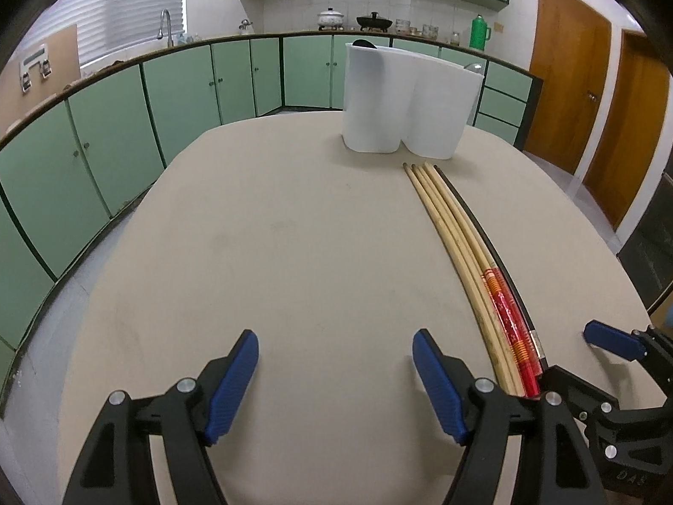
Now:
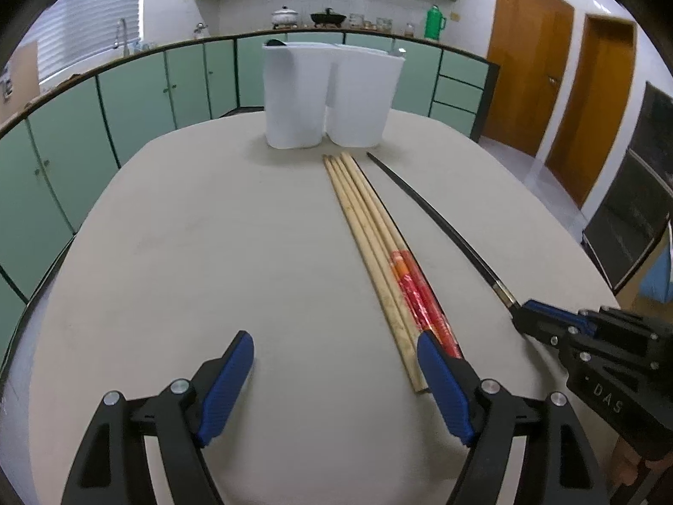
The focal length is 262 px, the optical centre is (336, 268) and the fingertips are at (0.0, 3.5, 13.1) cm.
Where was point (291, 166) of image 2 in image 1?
[371, 172]
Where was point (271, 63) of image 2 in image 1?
[358, 65]
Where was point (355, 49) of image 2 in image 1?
[435, 59]
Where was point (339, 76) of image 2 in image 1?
[423, 85]
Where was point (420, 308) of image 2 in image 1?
[511, 325]
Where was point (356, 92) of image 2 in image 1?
[437, 103]
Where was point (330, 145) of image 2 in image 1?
[407, 153]
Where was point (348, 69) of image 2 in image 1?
[432, 79]
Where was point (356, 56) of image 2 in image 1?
[441, 67]
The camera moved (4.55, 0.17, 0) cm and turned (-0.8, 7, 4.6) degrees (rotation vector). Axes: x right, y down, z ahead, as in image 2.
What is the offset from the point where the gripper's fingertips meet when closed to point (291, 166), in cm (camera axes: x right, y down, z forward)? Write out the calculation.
Match in image 1: (371, 172)
Lens distortion: too large to triangulate
Depth ~ 25.1 cm
Right of the camera ~ -4.6 cm
Down from the camera ~ -10.4 cm
Offset = (right, down, depth) - fingertips = (-4.6, -10.4, 25.1) - (0.0, 3.5, 13.1) = (-4.6, -13.9, 12.0) cm
Would closing now pinch that exact spot? no
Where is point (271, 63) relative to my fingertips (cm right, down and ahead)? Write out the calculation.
Match in image 1: (358, 65)
Lens distortion: too large to triangulate
Depth ~ 19.0 cm
Right of the camera ~ -6.3 cm
Down from the camera ~ -20.0 cm
Offset = (right, down, depth) - fingertips = (-6.3, -20.0, 19.0) - (0.0, 3.5, 13.1) = (-6.3, -23.5, 5.9) cm
Would closing now pinch that exact spot? no
